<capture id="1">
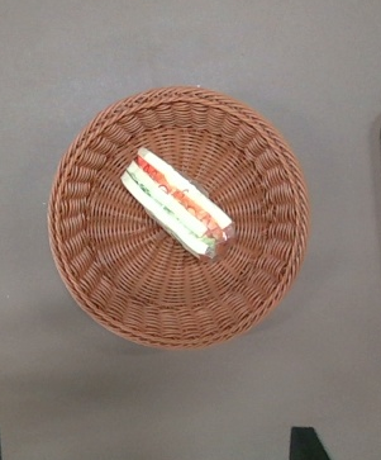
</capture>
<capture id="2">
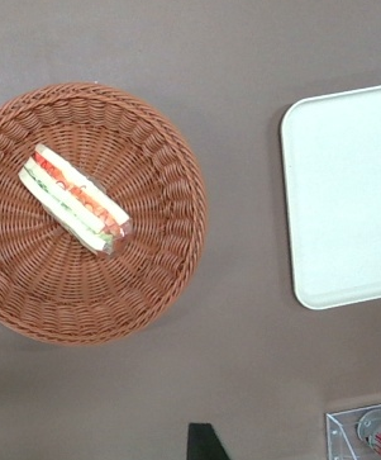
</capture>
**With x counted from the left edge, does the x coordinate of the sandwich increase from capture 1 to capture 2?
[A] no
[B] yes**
A

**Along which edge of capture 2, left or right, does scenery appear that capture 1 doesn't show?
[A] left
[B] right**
B

